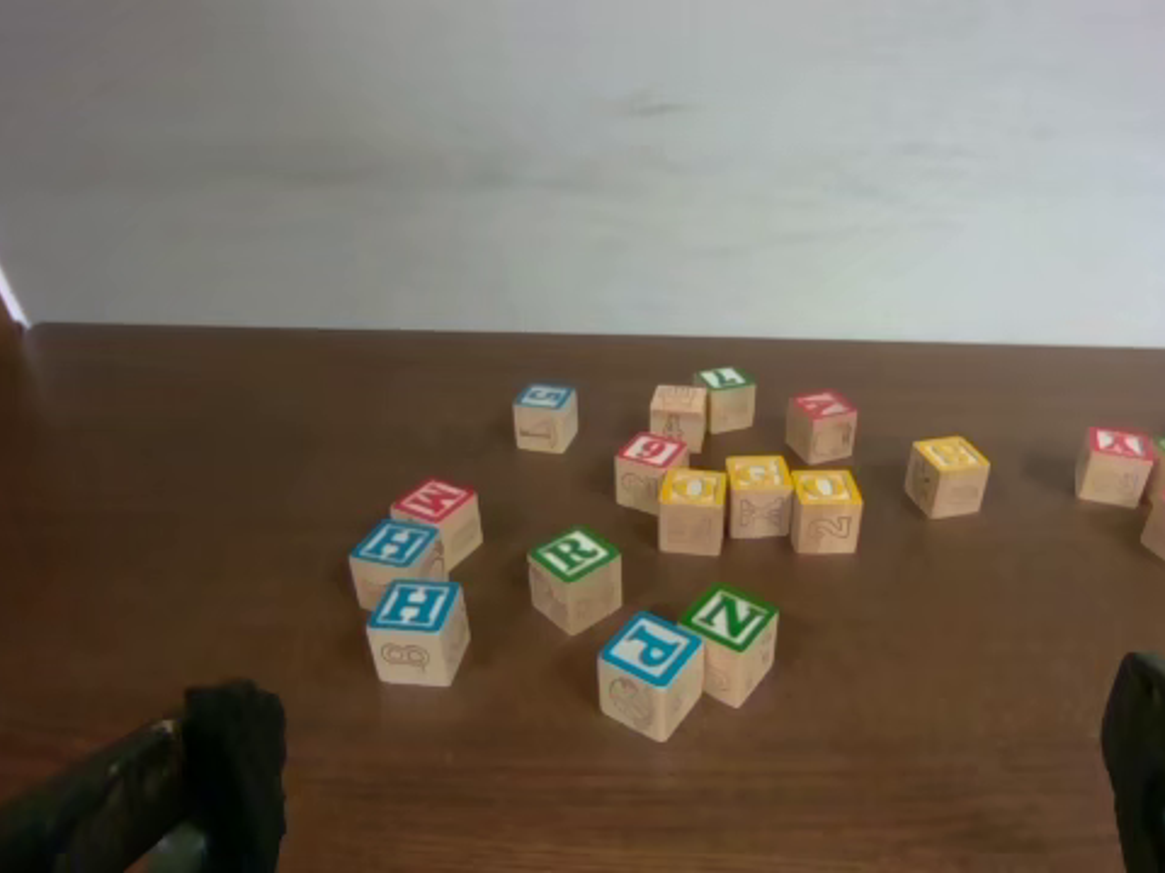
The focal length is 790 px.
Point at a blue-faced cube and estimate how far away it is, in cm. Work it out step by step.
Location: (654, 653)
Opposite edges: (601, 651), (697, 698)
Span in the image = √((697 - 601)² + (698 - 651)²) = 107 px
Actual span ≈ 4.2 cm
Depth = focal length · actual span / span in the image = 790 · 4.2 / 107 = 31.0 cm
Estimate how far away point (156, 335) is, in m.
0.62
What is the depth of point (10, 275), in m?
0.63
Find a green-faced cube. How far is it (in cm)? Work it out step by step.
Location: (574, 566)
Opposite edges: (534, 601), (619, 558)
Span in the image = √((619 - 534)² + (601 - 558)²) = 95 px
Actual span ≈ 4.3 cm
Depth = focal length · actual span / span in the image = 790 · 4.3 / 95 = 35.8 cm
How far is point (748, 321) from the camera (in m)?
0.62
